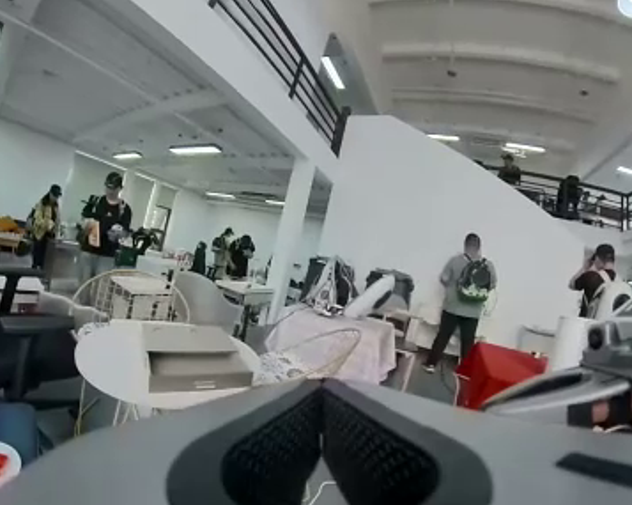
**Need the farther of point column 124, row 64 and the box seen at column 195, row 367 from the camera.**
Point column 124, row 64.

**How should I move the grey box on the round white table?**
Hold it by both sides and lift it slowly, keeping it level.

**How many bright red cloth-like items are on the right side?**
Just one

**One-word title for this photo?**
Workspace

